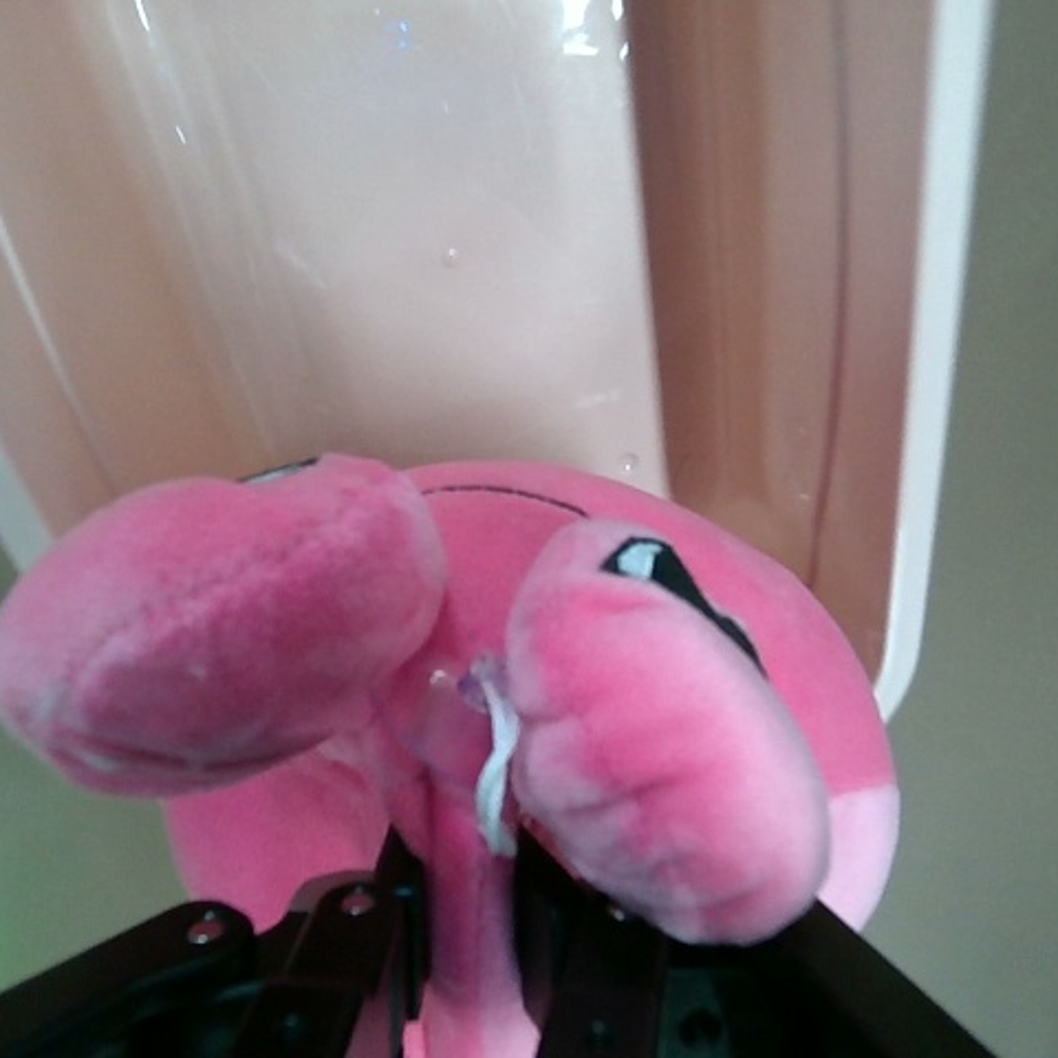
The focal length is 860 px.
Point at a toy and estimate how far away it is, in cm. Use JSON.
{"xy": [322, 651], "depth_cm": 11.6}
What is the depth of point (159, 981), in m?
0.10
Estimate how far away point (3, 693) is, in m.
0.11
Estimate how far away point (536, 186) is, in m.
0.30
